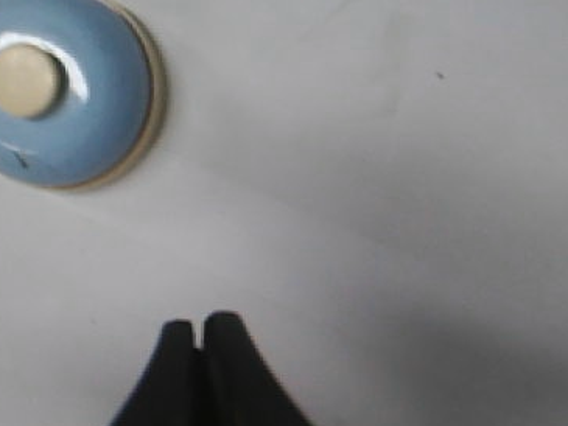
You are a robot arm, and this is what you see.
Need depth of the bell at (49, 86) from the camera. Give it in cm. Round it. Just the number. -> 20
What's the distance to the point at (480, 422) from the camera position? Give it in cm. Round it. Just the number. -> 25
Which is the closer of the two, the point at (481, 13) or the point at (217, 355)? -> point at (217, 355)
